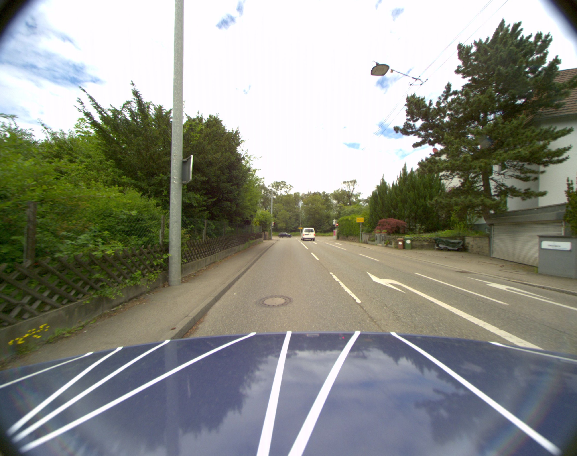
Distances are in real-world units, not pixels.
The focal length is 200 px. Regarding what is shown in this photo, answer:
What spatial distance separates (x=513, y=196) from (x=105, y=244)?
57.0ft

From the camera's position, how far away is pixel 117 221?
4.66 meters

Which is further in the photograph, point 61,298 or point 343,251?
point 343,251

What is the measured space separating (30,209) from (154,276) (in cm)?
225

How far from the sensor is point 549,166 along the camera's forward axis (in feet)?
32.8

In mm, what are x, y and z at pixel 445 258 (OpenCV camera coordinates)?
(9655, 1736, 12571)

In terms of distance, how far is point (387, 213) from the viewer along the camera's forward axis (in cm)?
2294

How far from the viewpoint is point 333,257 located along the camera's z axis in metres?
12.0

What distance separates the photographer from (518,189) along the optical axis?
12734mm

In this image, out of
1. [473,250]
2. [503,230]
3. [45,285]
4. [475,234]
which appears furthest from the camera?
[475,234]

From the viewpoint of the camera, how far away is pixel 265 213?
32899 mm

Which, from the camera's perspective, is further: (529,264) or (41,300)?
(529,264)

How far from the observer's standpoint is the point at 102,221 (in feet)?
15.1

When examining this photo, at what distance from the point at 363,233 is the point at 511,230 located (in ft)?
49.8

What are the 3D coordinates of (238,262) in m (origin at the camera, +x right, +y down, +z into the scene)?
(-2.37, 1.51, 9.42)

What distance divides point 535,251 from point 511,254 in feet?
5.41

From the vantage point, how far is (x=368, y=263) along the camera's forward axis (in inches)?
398

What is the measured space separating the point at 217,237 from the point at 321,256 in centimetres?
615

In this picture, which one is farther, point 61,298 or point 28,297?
point 61,298

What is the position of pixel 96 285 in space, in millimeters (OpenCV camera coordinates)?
(-3065, 869, 3213)

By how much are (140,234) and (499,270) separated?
13667mm

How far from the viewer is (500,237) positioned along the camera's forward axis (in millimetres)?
11110

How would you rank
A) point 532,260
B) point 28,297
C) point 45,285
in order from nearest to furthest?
1. point 28,297
2. point 45,285
3. point 532,260
